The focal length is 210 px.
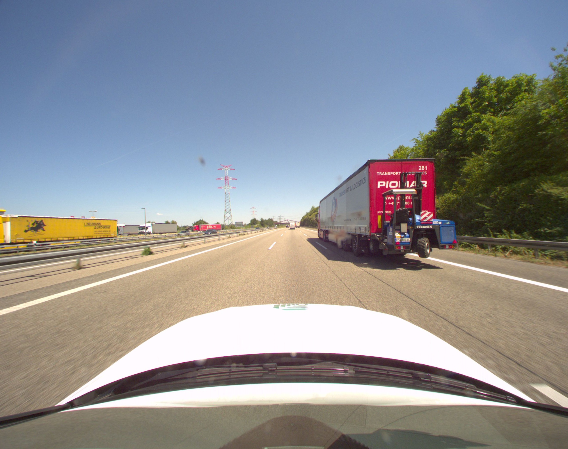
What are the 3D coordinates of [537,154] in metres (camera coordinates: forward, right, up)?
(12.61, 14.78, 4.03)

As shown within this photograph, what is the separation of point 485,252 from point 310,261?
9355 millimetres

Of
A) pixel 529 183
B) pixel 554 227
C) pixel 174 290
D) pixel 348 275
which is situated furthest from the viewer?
pixel 529 183

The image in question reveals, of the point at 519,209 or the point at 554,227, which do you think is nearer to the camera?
the point at 554,227

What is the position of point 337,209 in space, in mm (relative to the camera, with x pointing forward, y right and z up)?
(13764, 3201, 854)

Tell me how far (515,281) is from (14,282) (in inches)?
543

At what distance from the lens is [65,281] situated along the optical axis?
605cm

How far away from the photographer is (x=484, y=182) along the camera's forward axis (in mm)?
14562

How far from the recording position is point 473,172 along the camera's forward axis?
16.7m

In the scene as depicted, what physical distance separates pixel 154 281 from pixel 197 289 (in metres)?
1.80

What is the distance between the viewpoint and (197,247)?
15481 millimetres

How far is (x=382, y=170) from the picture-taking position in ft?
23.6

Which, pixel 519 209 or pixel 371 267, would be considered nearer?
pixel 371 267

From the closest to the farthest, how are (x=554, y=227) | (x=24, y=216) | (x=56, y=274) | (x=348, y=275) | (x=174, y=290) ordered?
(x=174, y=290)
(x=348, y=275)
(x=56, y=274)
(x=554, y=227)
(x=24, y=216)

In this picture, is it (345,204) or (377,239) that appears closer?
(377,239)

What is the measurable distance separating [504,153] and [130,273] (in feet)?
72.0

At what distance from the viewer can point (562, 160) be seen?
11.8 m

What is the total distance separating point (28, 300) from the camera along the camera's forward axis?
15.0ft

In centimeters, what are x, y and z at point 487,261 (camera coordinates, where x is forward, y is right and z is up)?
(830, 781, -147)

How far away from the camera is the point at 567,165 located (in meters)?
11.3

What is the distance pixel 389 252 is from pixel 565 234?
916 centimetres

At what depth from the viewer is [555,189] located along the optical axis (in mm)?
9975

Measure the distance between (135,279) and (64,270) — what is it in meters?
4.36
